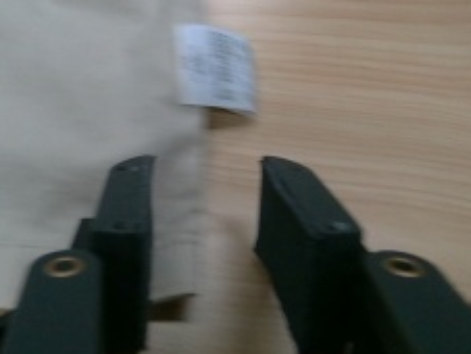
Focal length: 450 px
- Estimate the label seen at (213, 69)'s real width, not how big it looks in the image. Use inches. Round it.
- 1 inch
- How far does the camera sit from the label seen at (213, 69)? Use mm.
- 141 millimetres
